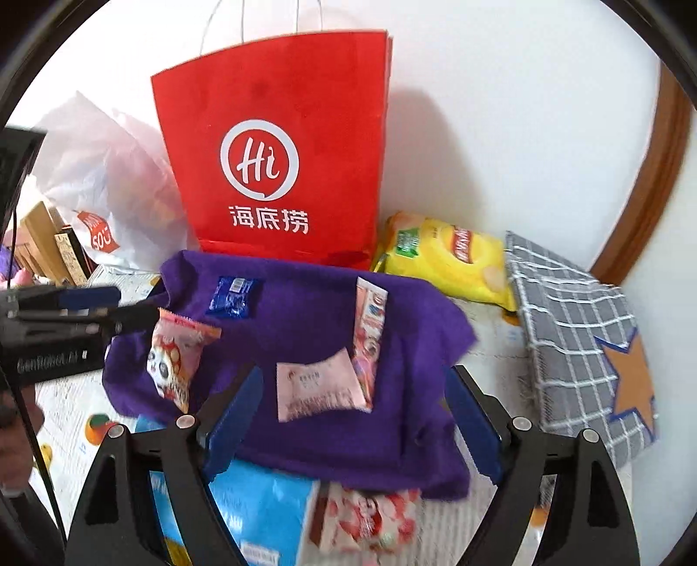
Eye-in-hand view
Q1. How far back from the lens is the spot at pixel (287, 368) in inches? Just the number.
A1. 9.4

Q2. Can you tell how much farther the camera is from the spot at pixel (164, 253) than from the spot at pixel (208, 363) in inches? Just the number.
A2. 2.2

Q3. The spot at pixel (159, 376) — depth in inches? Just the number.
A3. 7.5

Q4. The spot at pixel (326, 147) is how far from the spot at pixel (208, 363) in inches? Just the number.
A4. 9.4

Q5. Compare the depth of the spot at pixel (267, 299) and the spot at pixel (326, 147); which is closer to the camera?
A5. spot at pixel (326, 147)

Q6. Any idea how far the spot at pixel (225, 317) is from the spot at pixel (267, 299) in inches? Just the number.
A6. 2.1

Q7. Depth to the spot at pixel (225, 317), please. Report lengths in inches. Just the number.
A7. 11.2

